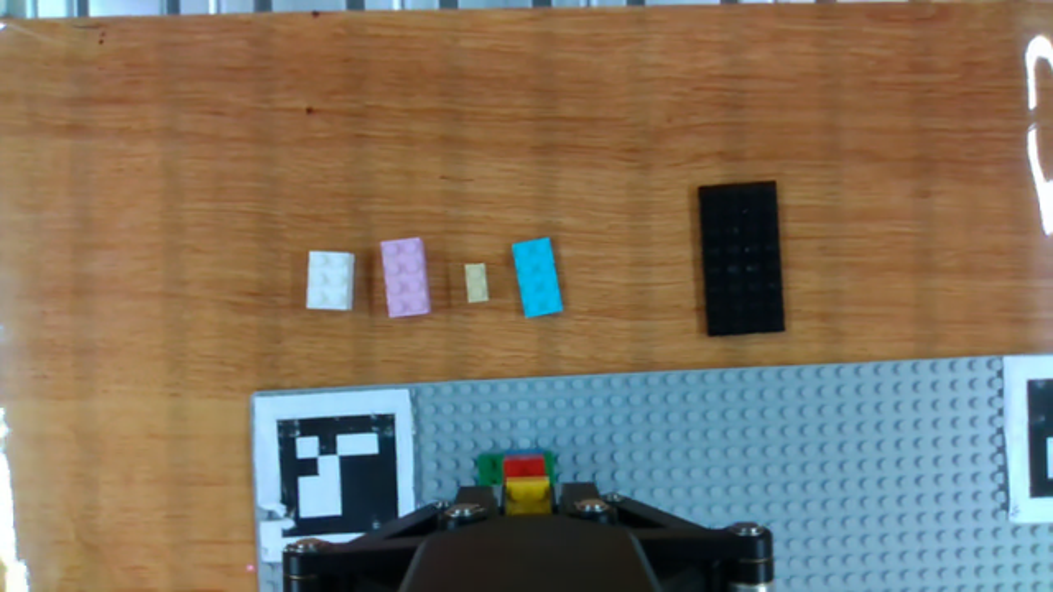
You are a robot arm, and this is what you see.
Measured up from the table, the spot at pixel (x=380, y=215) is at 0.0 centimetres.
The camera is 31.7 centimetres above the table.
